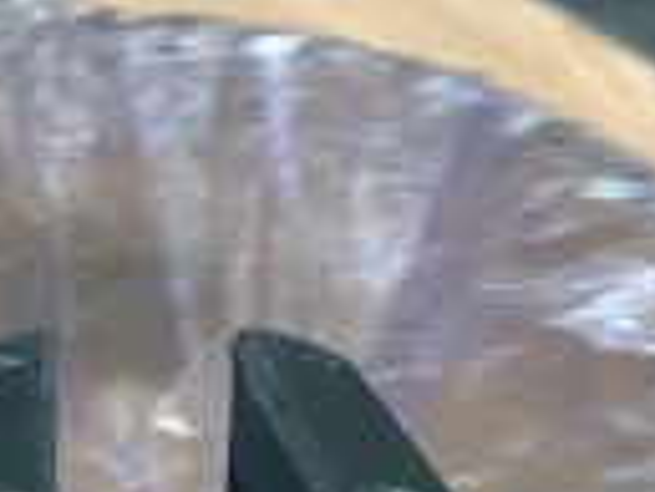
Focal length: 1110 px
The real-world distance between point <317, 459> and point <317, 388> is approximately 1.3 cm.
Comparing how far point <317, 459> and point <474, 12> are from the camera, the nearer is point <317, 459>.
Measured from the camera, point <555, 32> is 58.7 cm away.
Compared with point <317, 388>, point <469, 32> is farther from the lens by 49.5 cm.
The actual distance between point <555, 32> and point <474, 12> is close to 4.1 cm.
